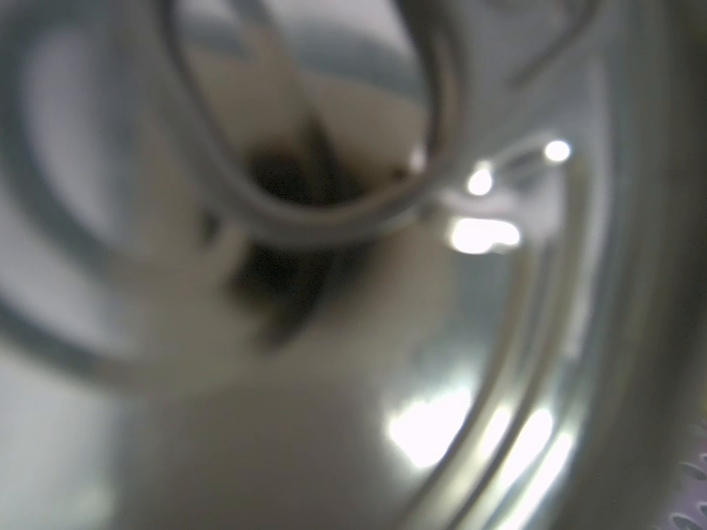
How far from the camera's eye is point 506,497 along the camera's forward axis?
7.9 centimetres

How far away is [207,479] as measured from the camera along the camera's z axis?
0.255 ft

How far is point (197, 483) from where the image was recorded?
7.4 centimetres

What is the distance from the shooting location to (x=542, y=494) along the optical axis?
0.059 metres

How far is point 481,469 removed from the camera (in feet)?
0.442

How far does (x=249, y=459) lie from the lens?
0.379 ft

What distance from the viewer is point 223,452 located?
8.5cm

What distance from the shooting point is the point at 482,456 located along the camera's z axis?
137mm

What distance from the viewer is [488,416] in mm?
142
